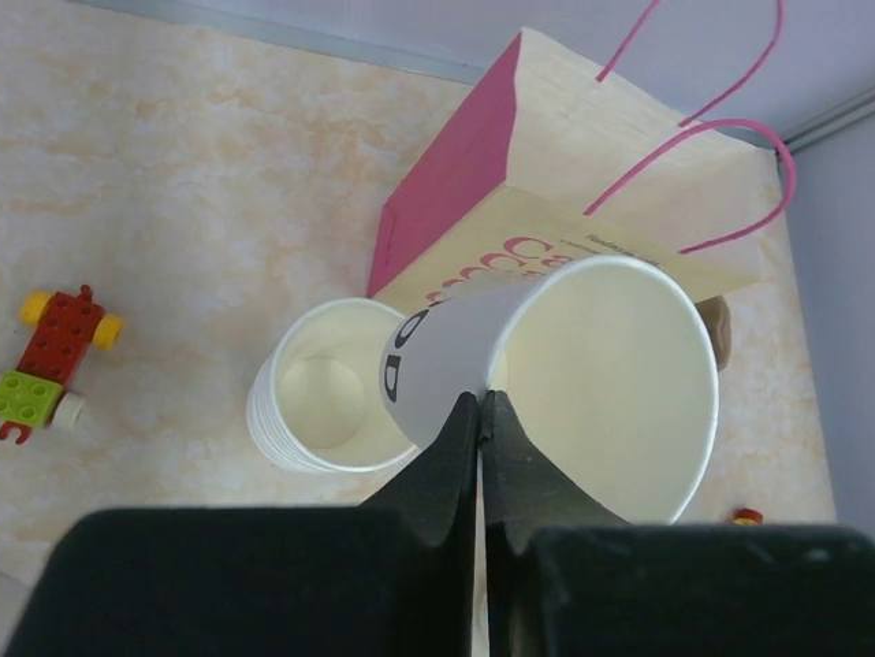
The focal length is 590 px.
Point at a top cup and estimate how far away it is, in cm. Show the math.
Location: (587, 341)
Endpoints: (416, 313), (715, 419)
Size in pixels = √((715 - 416)² + (419 - 313)²) = 317 px
Real size ≈ 10.0 cm
Depth = focal length × real size / size in pixels = 590 × 10.0 / 317 = 18.6 cm
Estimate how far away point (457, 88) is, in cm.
66.2
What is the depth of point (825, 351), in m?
0.883
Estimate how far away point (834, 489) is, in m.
0.853
